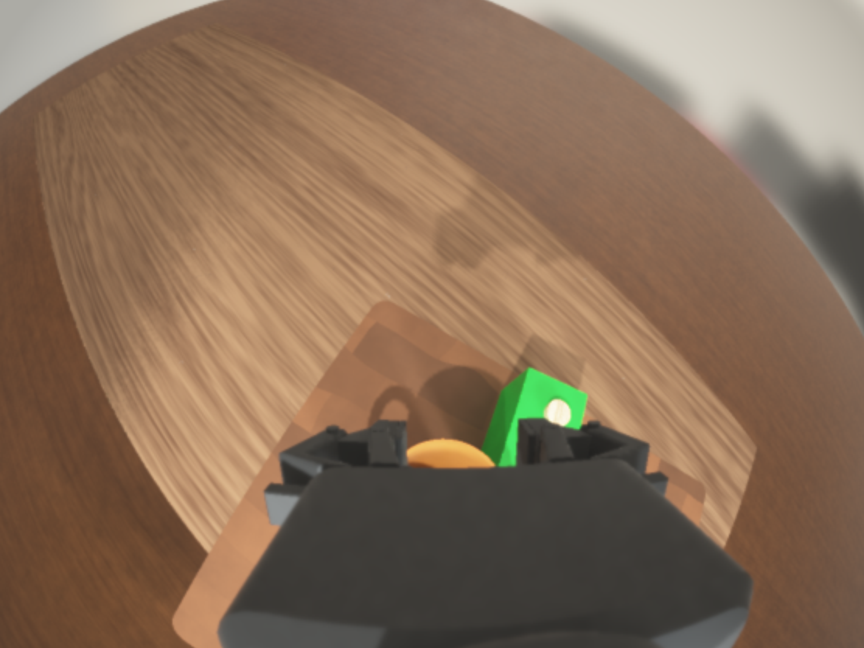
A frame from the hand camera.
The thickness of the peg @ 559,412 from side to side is 2.4 cm.
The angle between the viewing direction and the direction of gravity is 30 degrees.
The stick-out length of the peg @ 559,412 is 0.7 cm.
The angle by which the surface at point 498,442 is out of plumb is 0 degrees.
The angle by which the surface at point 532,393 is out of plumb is 89 degrees.
